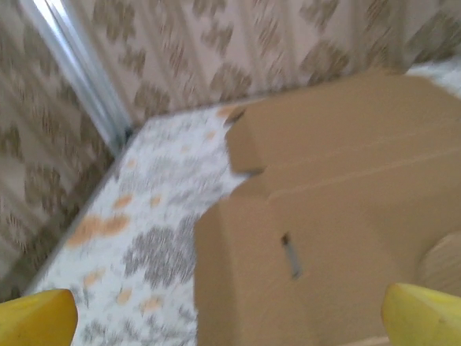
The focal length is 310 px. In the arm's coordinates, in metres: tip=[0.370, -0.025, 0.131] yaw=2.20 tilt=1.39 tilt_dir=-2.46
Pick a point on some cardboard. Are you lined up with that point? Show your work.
Cardboard: pixel (322, 213)
Going straight down, the gripper lands: below the image
Offset right in the image ≈ 0.054 m
Offset up in the image ≈ 0.134 m
Image right, in the arm's axes = (cos(yaw), sin(yaw)) = (cos(2.20), sin(2.20)) = (-0.589, 0.808)
Image up, in the arm's axes = (-sin(yaw), cos(yaw)) = (-0.808, -0.589)
Move = offset right × image right + offset up × image up = 0.054 × (-0.589, 0.808) + 0.134 × (-0.808, -0.589) = (-0.140, -0.035) m
Target = tip + move = (0.370, -0.025) + (-0.140, -0.035) = (0.230, -0.060) m
Distance to move = √((-0.140)² + (-0.035)²) = 0.144 m
Lined up (within 0.02 m)? 0.144 ≥ 0.02, so no
